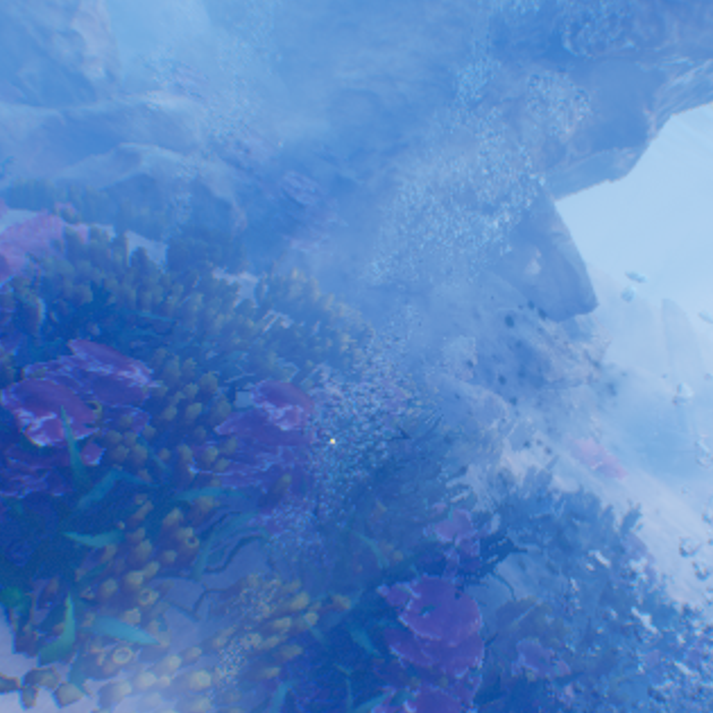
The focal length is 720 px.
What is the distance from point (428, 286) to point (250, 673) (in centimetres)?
1099

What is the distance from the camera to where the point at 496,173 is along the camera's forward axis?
596 inches

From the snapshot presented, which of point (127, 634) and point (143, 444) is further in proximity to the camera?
point (143, 444)

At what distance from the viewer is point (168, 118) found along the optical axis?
16414mm

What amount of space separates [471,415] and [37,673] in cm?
981

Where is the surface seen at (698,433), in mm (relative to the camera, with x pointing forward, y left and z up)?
(24537, -12482, -2802)

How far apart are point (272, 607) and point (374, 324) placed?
1017 centimetres

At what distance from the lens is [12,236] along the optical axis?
432 inches

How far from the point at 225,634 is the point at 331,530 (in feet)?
5.72

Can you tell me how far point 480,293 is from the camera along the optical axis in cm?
1626

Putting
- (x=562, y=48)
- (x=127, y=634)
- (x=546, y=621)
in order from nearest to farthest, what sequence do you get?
(x=127, y=634) < (x=546, y=621) < (x=562, y=48)

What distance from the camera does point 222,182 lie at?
15.1 meters

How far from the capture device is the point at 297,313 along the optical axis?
1327cm

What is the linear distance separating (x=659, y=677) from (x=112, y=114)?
14.9 metres

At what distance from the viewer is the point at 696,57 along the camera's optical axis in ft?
44.3

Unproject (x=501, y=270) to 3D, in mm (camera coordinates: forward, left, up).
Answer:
(16957, -3532, 2059)

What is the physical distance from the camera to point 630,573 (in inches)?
515

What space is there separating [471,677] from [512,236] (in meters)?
11.3

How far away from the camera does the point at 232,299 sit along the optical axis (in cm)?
1097

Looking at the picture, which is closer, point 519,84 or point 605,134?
point 519,84

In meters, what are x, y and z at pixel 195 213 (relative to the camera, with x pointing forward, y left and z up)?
(14.62, 2.88, 2.71)

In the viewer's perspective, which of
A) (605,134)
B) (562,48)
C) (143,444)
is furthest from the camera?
(605,134)
